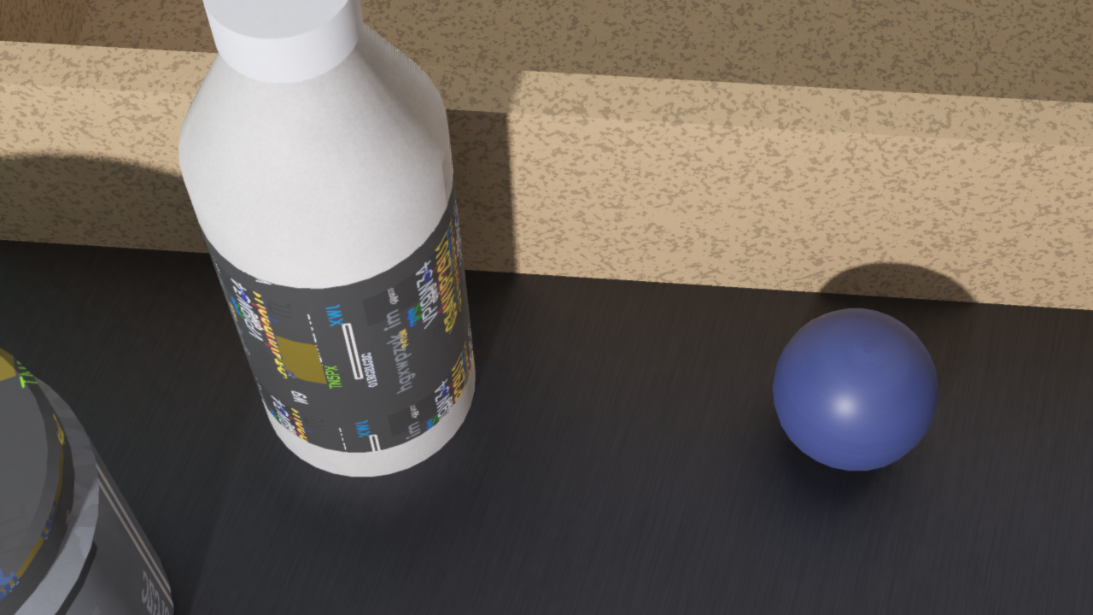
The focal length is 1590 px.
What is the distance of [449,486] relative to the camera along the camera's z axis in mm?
429

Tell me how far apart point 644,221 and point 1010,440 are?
4.59 inches

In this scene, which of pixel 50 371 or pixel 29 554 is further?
pixel 50 371

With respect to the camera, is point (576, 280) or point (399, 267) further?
point (576, 280)

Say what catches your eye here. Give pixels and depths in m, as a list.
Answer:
- ball (856, 389): 0.397 m

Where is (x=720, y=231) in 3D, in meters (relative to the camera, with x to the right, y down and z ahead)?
(0.048, -0.021, 0.438)

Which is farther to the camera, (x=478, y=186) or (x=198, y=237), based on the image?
(x=198, y=237)

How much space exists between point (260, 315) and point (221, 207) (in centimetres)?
3.8

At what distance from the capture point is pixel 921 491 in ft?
1.399

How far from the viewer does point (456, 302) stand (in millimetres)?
393

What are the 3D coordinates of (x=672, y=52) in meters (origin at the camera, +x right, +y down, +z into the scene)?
(0.040, -0.081, 0.503)

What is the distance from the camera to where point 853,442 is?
0.402m

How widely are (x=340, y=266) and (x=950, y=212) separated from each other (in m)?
0.171

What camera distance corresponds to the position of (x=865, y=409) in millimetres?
398

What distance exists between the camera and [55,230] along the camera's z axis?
1.530 ft

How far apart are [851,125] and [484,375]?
12.5 centimetres

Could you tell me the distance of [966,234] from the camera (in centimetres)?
42.9

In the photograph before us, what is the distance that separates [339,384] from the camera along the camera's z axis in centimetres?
38.6
